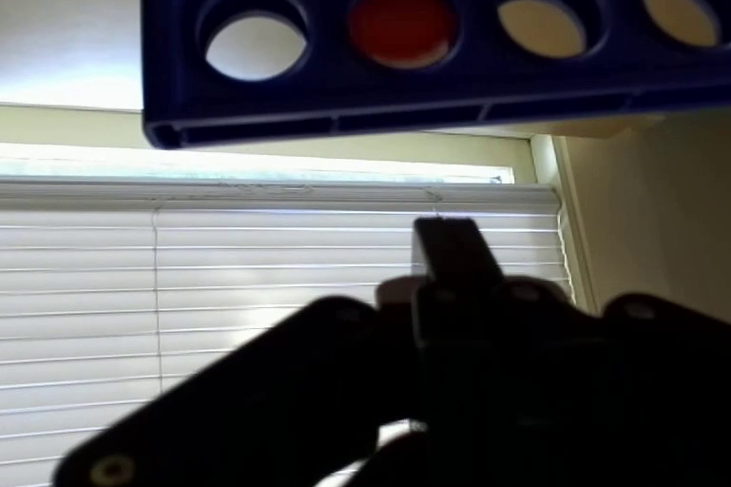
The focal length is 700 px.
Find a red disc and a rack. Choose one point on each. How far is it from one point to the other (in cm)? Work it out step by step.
Red disc: pixel (404, 25), depth ≈ 16.0 cm
Rack: pixel (320, 87), depth ≈ 15.3 cm
Offset across the image ≈ 2.5 cm
Depth offset = 16.0 − 15.3 = 0.7 cm
Straight-line distance = √(offset across the image² + depth offset²) = √(2.5² + 0.7²) = 2.6 cm
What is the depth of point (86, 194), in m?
0.712
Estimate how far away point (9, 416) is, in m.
0.623
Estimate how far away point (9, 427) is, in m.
0.620
